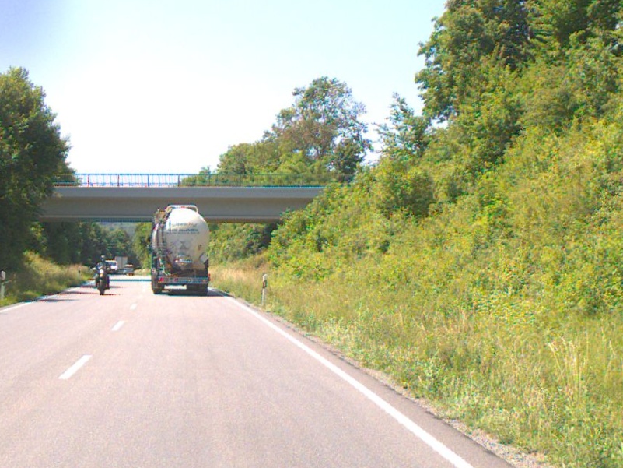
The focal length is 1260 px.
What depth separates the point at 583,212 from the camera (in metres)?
30.9

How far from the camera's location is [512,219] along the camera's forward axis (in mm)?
39788

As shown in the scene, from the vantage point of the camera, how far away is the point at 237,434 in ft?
36.2

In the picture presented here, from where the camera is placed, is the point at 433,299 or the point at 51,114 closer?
the point at 433,299

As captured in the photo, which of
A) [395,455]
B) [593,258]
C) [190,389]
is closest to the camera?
[395,455]

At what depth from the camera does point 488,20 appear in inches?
2781

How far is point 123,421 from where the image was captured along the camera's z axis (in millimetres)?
11722

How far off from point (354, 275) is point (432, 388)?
37.7 metres

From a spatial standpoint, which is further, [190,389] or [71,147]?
[71,147]

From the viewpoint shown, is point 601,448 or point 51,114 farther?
point 51,114

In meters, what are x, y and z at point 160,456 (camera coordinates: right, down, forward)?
(-1.18, 1.65, 9.72)

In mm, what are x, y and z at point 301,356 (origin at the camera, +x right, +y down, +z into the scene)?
(-167, 1904, 20528)

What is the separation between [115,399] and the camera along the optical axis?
45.0ft

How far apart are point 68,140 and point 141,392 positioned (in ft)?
209

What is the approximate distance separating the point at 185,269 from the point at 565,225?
2670 cm

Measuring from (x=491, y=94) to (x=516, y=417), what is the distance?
46456 mm

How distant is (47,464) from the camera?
9213mm

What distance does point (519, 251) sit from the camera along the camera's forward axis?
31098 millimetres

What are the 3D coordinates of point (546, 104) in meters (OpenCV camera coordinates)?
(9.27, -4.88, 50.59)

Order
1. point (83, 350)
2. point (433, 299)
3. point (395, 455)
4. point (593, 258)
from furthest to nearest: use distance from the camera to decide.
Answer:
point (433, 299), point (593, 258), point (83, 350), point (395, 455)

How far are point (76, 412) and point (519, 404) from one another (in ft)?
15.5

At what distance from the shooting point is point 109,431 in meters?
11.2

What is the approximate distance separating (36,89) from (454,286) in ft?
151
